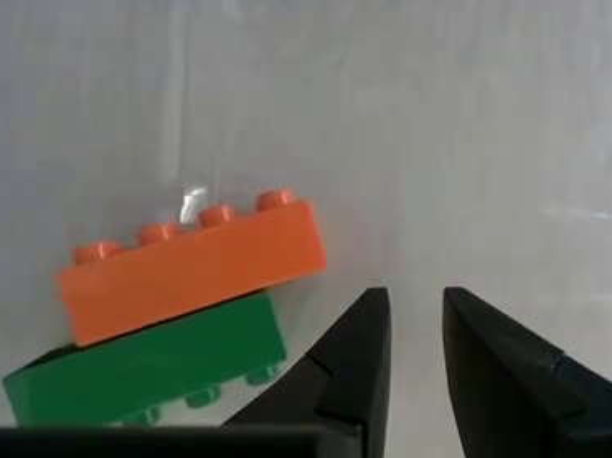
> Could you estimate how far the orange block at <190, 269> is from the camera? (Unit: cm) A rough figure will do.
14
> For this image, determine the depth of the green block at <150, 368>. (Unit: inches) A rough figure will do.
5
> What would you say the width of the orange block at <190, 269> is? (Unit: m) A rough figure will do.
0.02
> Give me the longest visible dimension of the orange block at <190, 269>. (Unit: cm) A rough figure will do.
7
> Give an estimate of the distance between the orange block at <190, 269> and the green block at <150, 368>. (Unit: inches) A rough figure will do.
1
